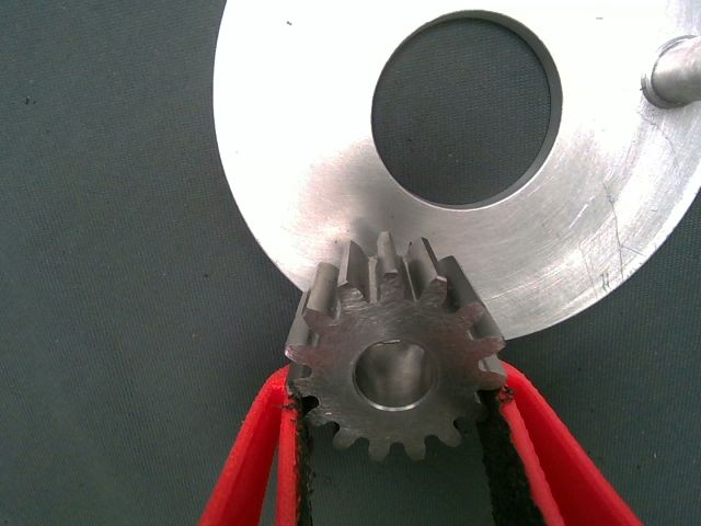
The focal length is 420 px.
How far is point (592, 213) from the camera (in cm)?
12.0
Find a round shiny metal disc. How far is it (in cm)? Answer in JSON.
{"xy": [543, 249], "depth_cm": 12.3}
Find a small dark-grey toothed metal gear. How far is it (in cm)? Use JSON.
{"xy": [395, 342], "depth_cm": 8.2}
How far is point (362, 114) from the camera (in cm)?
11.4
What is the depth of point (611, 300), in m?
0.13
